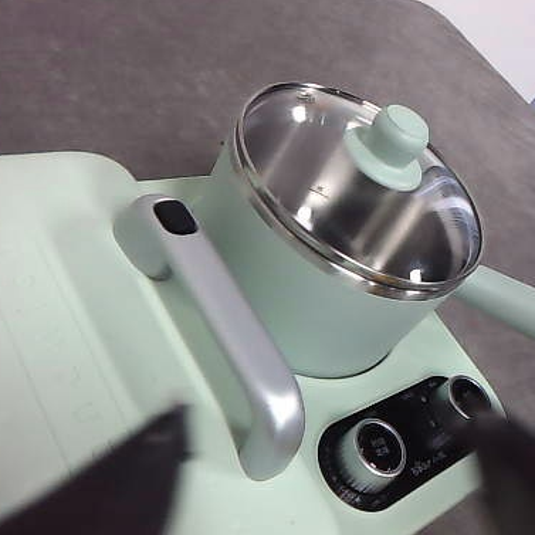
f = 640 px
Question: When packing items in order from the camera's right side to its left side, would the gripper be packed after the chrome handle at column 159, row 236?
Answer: no

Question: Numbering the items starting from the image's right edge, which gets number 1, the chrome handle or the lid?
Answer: the lid

